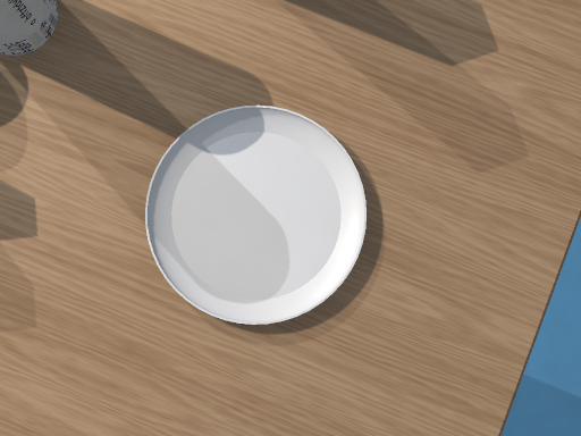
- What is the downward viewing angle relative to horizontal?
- 82 degrees
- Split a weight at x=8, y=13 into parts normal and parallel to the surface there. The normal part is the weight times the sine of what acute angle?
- 0 degrees
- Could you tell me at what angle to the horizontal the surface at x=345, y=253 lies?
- 25 degrees
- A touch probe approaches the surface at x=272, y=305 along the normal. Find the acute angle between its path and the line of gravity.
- 21 degrees
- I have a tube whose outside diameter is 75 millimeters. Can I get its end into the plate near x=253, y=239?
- yes
